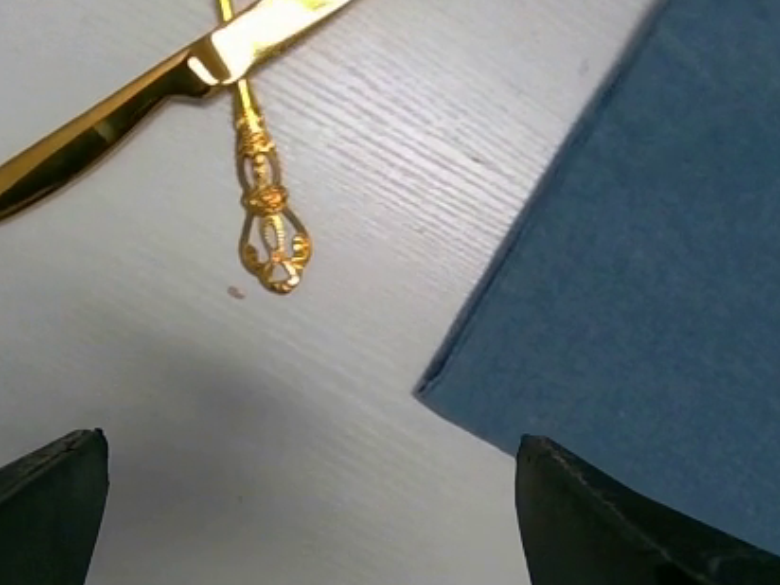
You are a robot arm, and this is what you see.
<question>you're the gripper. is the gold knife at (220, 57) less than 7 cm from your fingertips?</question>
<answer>No</answer>
